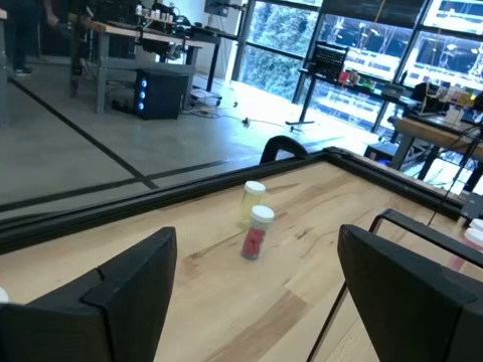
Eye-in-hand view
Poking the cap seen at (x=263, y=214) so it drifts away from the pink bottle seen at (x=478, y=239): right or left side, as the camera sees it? right
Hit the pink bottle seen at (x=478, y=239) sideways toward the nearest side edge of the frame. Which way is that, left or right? right
